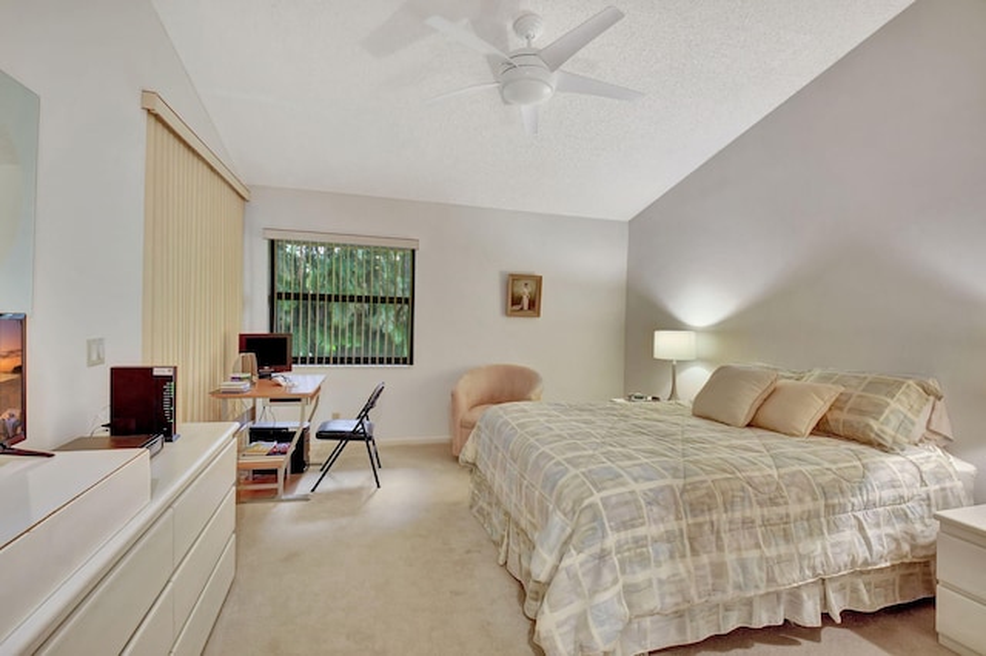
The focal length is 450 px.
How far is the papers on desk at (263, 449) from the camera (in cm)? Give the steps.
Edges: (244, 449), (276, 449)
Physical size ≈ 23.5 cm
Size in the image = 276 - 244 = 32 px
Distance = focal length · physical size / size in the image = 450 · 23.5 / 32 = 330.5 cm
